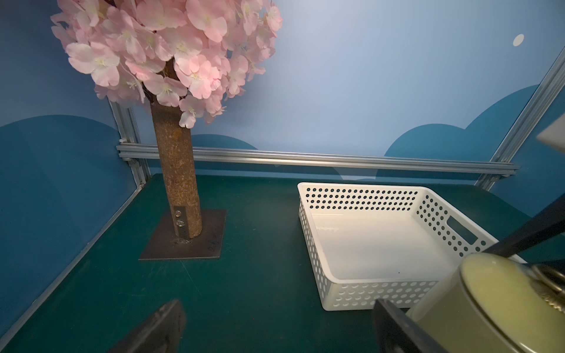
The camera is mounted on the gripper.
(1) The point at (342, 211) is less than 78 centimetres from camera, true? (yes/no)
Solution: Yes
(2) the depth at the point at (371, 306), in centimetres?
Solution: The point at (371, 306) sits about 30.0 centimetres away.
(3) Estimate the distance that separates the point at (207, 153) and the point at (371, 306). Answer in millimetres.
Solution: About 502 millimetres apart.
